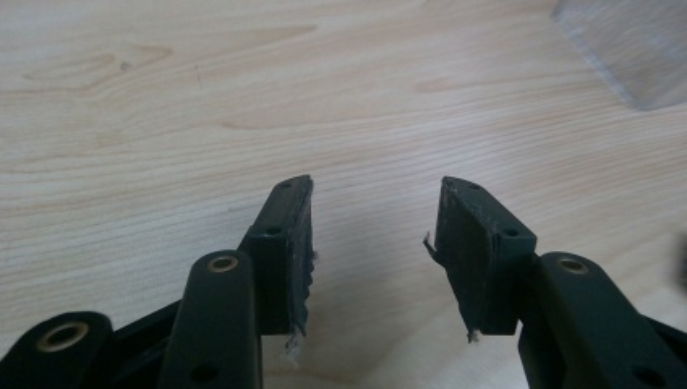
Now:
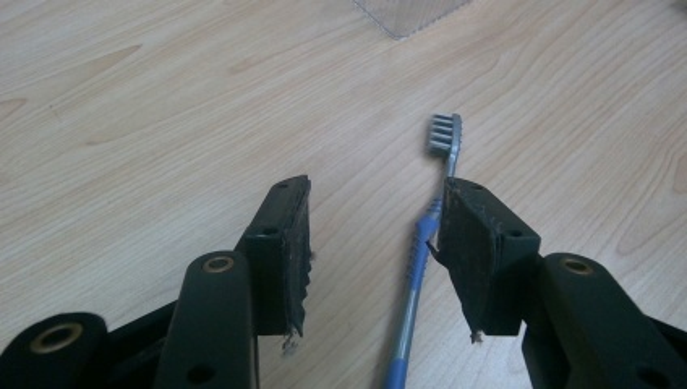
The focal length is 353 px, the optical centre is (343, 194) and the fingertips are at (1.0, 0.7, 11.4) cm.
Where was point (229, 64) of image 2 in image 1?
[417, 78]
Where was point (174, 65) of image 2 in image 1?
[349, 61]
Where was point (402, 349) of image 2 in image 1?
out of view
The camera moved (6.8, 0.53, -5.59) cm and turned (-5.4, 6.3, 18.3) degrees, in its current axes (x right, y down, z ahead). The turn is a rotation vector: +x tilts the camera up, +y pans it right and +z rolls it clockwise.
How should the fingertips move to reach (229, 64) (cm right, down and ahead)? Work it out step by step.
Match in image 1: (417, 78)
Lens distortion: small
Without the rotation = (417, 78) rotated by (5.4, -6.3, -18.3) degrees = (334, 30)
Disparity in x = 334 − 229 = 105 px
Pixels from centre = 334 − 343 = -9 px
Depth = (focal length × move right − pixels from centre × move ahead) / disparity = (353 × 6.8 − (-9) × (-5.59)) / 105 = (2400.4 − 50.31) / 105 = 2350.09 / 105 = 22.4 cm
Right of the camera ≈ -7.3 cm
Down from the camera ≈ -8.4 cm
Offset = (right, down, depth) − fingertips = (-7.3, -8.4, 22.4) − (1.0, 0.7, 11.4) = (-8.3, -9.1, 11.0) cm
Between the fingers? no
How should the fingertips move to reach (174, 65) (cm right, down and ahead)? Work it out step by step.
Match in image 1: (349, 61)
Lens distortion: small
Without the rotation = (349, 61) rotated by (5.4, -6.3, -18.3) degrees = (260, 32)
Disparity in x = 260 − 174 = 86 px
Pixels from centre = 260 − 343 = -83 px
Depth = (focal length × move right − pixels from centre × move ahead) / disparity = (353 × 6.8 − (-83) × (-5.59)) / 86 = (2400.4 − 463.97) / 86 = 1936.43 / 86 = 22.5 cm
Right of the camera ≈ -10.9 cm
Down from the camera ≈ -8.4 cm
Offset = (right, down, depth) − fingertips = (-10.9, -8.4, 22.5) − (1.0, 0.7, 11.4) = (-11.9, -9.1, 11.1) cm
Between the fingers? no
